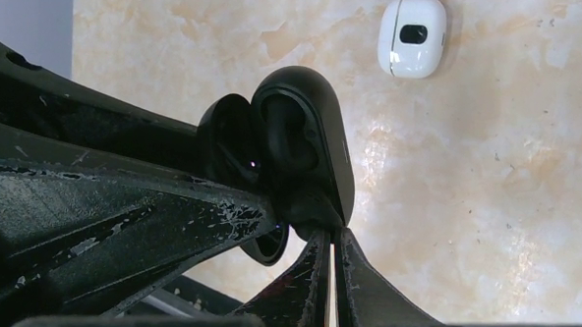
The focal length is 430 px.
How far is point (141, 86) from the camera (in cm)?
45.8
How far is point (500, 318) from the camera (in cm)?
28.7
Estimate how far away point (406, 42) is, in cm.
28.0
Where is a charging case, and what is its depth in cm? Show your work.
Location: (413, 27)
Endpoints: (378, 37), (444, 37)
Span in pixels = 444 - 378 = 66 px
Actual span ≈ 4.4 cm
Distance from the camera = focal length × actual span / span in pixels = 430 × 4.4 / 66 = 28.7 cm
